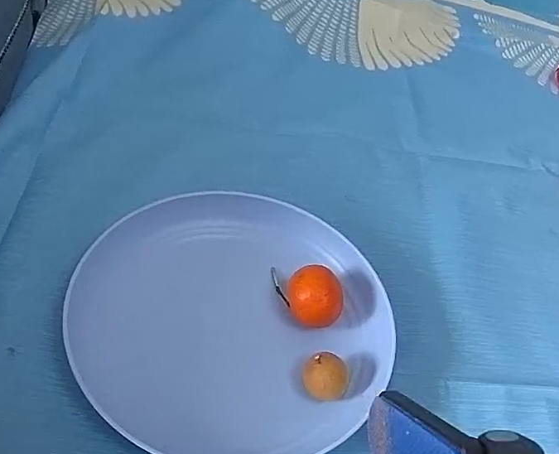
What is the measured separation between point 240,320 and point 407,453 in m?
0.258

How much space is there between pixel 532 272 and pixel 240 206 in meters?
0.227

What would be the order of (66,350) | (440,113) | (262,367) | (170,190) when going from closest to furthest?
(66,350)
(262,367)
(170,190)
(440,113)

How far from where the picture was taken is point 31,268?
37.8cm

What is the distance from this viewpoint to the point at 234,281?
389 millimetres

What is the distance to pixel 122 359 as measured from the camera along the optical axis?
33.8cm

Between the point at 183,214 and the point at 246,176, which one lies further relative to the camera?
the point at 246,176

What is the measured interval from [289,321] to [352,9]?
0.364 m

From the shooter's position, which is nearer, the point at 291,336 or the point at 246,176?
the point at 291,336

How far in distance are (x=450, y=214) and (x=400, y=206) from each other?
0.042 meters

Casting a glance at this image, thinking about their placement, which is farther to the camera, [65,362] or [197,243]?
[197,243]

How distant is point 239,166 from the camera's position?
46.7 centimetres

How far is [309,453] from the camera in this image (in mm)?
311

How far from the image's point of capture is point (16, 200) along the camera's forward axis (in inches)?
16.17

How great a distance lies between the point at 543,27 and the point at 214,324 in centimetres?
56.8

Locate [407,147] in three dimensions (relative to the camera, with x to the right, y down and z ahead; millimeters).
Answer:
(109, -66, 510)

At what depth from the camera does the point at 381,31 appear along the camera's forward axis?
1.959 feet

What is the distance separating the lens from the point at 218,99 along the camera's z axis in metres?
0.511

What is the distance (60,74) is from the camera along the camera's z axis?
49.6 cm

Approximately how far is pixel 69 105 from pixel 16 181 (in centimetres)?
9.0

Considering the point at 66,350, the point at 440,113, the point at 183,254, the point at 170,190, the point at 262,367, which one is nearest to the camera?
the point at 66,350

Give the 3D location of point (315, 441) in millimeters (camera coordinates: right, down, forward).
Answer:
(22, 116, 322)

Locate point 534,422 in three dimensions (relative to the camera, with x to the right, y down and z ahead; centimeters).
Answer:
(16.8, 12.1, 35.8)
